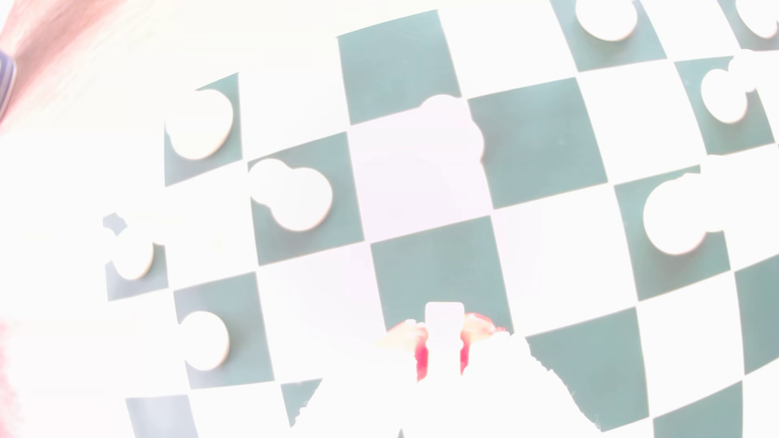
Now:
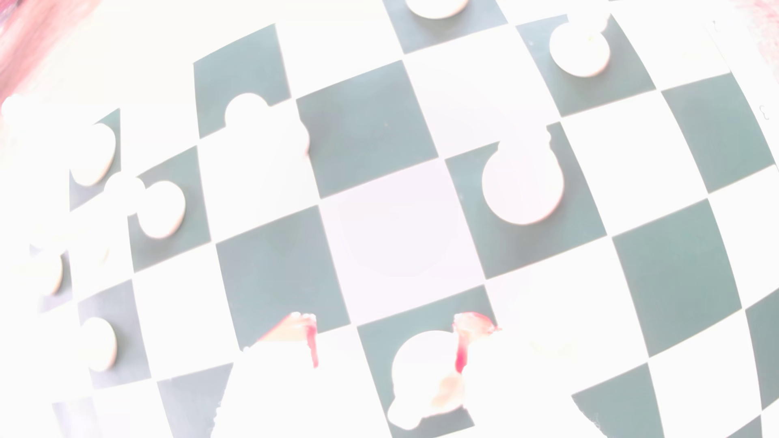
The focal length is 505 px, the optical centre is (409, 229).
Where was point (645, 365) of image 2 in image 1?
[745, 385]
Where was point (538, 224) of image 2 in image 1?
[685, 256]
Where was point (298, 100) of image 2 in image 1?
[470, 100]
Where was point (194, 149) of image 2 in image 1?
[342, 135]
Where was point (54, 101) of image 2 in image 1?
[140, 57]
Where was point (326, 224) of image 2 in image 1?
[497, 236]
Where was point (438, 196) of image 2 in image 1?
[607, 220]
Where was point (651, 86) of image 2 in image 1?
[772, 140]
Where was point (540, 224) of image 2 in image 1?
[686, 255]
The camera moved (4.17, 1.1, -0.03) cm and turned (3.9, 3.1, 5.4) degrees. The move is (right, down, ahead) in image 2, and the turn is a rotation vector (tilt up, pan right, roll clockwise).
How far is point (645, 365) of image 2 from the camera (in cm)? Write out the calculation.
In image 1: (745, 385)
Lens distortion: too large to triangulate
Depth by eye ~ 11.9 cm
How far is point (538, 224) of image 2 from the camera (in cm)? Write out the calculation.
In image 1: (685, 256)
Lens distortion: too large to triangulate
Depth by eye ~ 13.2 cm
